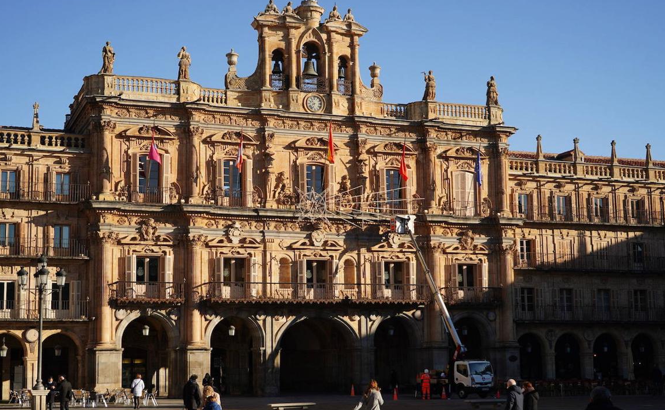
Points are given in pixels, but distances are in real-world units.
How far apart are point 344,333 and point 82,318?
592 inches

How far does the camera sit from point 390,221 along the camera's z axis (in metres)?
60.8

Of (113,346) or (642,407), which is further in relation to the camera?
(113,346)

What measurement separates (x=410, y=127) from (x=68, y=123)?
69.6ft

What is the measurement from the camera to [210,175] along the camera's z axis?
192 ft

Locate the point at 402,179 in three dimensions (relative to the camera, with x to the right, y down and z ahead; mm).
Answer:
(4190, -1502, 62098)

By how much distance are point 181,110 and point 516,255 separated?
23029 millimetres

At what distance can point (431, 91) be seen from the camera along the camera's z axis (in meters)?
63.8

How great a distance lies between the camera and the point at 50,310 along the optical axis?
5476cm

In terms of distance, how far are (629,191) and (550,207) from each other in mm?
6557

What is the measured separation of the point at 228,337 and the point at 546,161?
23.9 meters

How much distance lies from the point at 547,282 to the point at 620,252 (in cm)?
622

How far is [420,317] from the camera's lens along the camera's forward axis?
201ft

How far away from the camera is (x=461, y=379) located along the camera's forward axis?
5542 centimetres

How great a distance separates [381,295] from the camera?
60.6 metres

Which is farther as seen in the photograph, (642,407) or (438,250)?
(438,250)

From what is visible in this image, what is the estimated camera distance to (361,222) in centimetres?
6093

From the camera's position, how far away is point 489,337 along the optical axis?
62.7 m

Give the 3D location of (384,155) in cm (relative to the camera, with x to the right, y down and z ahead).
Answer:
(311, -297, 6221)

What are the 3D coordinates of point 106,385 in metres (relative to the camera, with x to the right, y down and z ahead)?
(-11.74, 9.38, 53.71)
